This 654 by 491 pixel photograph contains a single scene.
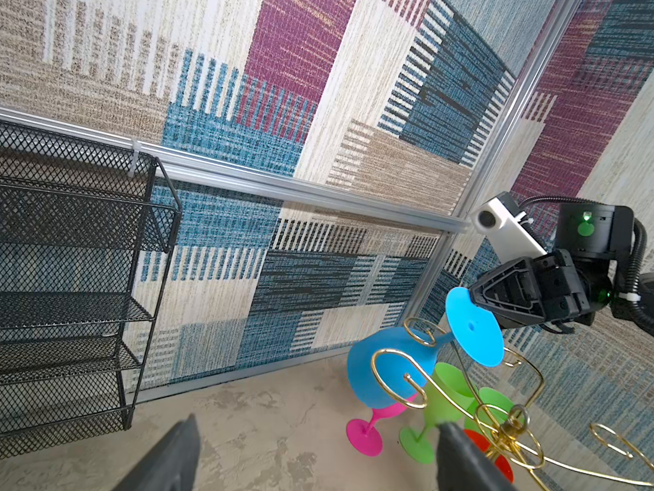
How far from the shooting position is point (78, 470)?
0.42 m

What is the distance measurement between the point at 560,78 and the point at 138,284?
97.2 centimetres

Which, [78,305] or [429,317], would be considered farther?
[429,317]

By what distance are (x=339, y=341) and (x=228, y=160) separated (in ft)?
1.90

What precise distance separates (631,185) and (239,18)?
2.588ft

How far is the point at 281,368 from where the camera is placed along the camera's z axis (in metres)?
0.74

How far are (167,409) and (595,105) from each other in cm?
102.0

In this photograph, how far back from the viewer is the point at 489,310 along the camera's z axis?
352 mm

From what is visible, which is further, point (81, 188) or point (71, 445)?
point (71, 445)

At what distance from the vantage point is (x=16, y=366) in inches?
16.10

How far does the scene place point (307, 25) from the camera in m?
0.46

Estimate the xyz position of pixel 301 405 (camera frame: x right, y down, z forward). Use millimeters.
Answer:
(-53, 298, 654)

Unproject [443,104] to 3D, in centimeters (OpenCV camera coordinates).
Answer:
(23.8, -27.1, 70.0)

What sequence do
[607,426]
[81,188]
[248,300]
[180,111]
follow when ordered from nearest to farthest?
[81,188] → [180,111] → [248,300] → [607,426]

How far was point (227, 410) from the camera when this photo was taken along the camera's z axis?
22.83 inches

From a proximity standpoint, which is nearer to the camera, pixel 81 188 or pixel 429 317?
pixel 81 188

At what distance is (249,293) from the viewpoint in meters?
0.64

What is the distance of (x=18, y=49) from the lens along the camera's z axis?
12.09 inches

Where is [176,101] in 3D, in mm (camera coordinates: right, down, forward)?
(-188, -166, 408)

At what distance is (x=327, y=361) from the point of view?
0.80 metres

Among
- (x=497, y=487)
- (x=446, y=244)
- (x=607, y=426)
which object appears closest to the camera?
(x=497, y=487)

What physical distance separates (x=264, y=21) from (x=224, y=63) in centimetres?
7.1

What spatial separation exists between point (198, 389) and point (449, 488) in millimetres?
624
